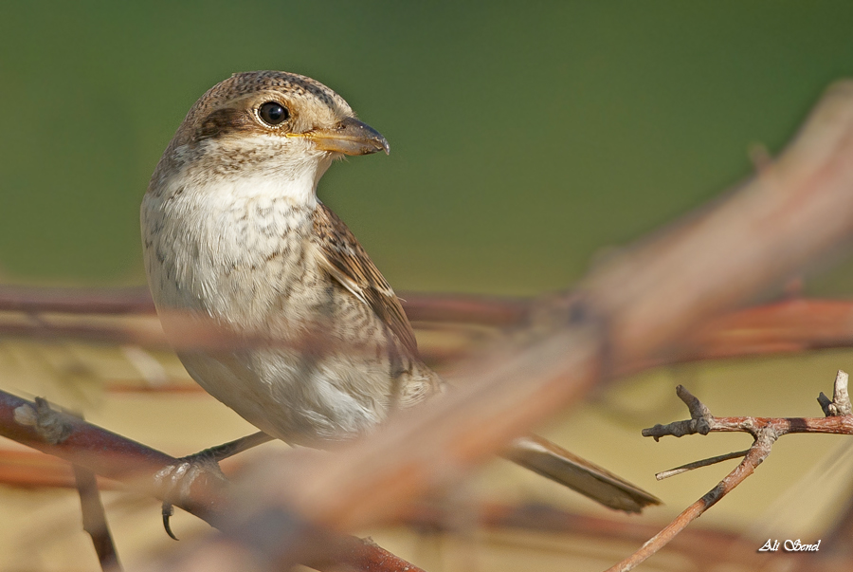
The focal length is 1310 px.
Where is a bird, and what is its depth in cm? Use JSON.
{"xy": [296, 276], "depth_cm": 25.9}
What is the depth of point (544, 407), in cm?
12.0
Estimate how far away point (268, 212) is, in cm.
26.2
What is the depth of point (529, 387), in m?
0.121
